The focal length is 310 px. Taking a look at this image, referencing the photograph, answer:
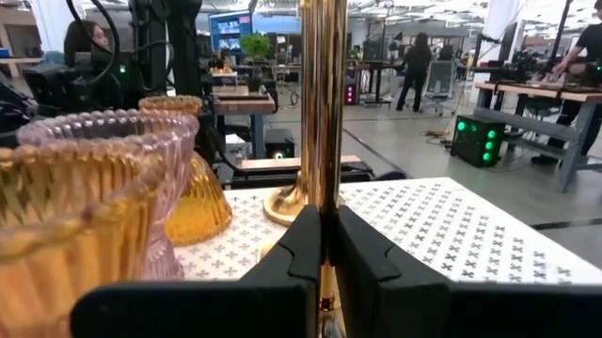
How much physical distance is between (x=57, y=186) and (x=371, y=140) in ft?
13.88

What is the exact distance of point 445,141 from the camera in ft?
13.28

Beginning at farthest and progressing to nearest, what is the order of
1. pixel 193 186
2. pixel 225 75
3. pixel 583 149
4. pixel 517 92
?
pixel 517 92, pixel 583 149, pixel 225 75, pixel 193 186

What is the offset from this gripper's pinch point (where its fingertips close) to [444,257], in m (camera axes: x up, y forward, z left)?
(-0.038, 0.080, -0.080)

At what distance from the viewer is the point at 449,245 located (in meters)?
0.20

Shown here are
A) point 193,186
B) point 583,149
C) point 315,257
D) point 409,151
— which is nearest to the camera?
point 315,257

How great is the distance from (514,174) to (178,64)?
11.611ft

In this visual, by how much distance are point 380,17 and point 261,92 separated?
12.652 ft

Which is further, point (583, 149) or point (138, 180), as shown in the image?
point (583, 149)

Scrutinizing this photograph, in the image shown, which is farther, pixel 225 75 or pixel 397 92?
pixel 397 92

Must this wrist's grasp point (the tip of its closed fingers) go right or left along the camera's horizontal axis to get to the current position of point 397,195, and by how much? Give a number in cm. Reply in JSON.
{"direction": "right", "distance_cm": 7.7}

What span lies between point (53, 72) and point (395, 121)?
5.20 meters

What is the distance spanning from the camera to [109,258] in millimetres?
71

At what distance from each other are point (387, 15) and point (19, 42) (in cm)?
551.9

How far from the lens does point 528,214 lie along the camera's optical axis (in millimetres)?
2353

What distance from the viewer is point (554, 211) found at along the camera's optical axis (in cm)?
240.4

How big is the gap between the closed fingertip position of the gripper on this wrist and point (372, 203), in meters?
0.16

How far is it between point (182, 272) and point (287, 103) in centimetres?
522.9

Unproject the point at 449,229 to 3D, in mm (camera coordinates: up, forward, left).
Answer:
(-45, 220, -108)

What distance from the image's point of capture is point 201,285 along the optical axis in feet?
0.12

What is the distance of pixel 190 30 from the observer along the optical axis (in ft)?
1.85

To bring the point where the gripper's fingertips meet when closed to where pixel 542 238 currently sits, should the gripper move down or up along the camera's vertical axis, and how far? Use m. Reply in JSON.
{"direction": "down", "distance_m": 0.031}

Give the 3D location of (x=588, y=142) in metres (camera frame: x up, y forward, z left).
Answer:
(0.221, 2.694, -2.574)

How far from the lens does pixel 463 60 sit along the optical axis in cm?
473.3

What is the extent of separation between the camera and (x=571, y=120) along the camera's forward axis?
2773 millimetres

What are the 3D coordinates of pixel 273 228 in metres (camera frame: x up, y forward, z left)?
(-0.045, 0.223, 0.019)
